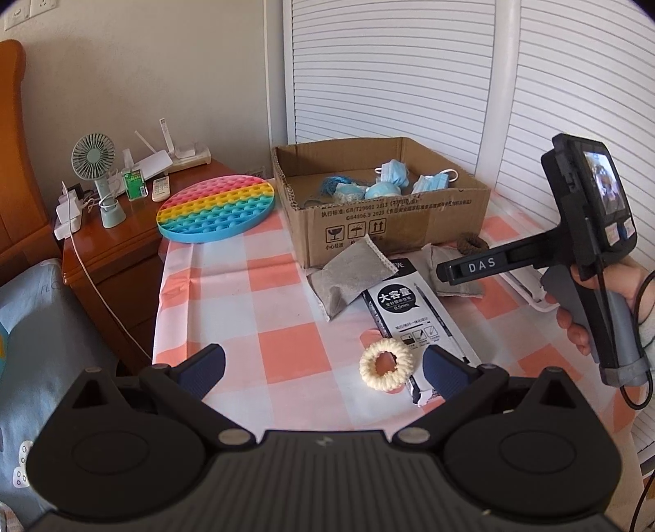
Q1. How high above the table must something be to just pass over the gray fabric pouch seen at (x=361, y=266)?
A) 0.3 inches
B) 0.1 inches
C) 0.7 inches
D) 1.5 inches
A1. D) 1.5 inches

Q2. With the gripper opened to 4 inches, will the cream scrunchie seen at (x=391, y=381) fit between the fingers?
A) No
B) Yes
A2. B) Yes

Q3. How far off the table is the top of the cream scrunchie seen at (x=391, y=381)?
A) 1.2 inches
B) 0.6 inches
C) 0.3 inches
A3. A) 1.2 inches

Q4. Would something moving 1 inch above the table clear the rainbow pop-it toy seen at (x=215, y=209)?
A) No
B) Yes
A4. B) Yes

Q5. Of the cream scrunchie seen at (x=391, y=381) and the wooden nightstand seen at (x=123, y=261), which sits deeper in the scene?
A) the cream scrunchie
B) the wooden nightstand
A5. B) the wooden nightstand

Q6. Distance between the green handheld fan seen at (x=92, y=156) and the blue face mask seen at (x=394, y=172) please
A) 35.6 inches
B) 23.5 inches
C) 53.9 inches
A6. B) 23.5 inches

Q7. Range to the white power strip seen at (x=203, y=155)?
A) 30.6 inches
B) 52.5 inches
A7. A) 30.6 inches

